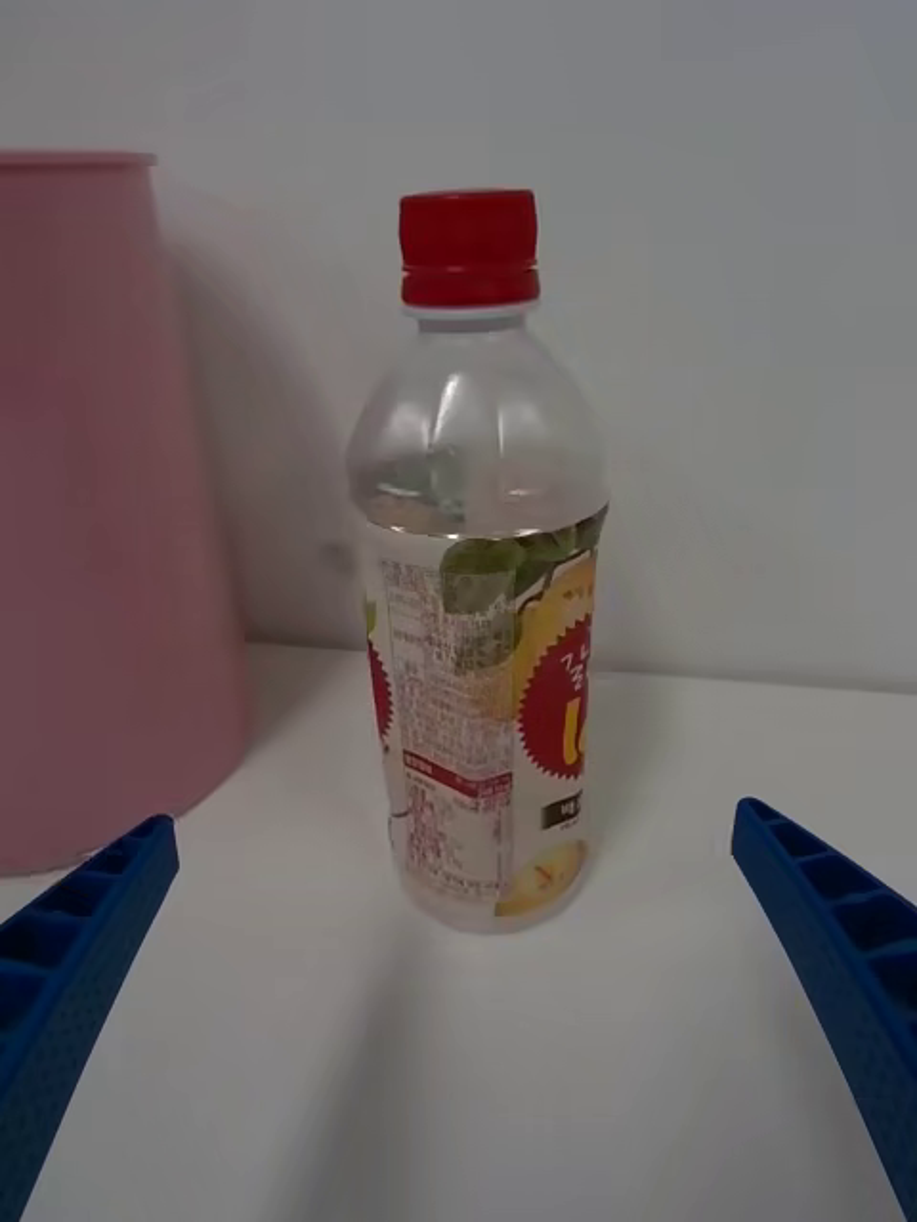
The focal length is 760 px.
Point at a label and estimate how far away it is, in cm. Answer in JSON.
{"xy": [478, 680], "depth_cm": 18.8}
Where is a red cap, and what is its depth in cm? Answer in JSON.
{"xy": [444, 249], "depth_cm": 15.7}
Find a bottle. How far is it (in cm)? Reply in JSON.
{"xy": [478, 493], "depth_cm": 17.0}
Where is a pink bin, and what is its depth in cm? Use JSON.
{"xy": [123, 642], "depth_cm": 25.0}
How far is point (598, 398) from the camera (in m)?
0.311
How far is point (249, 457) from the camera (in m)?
0.355
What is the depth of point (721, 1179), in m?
0.178
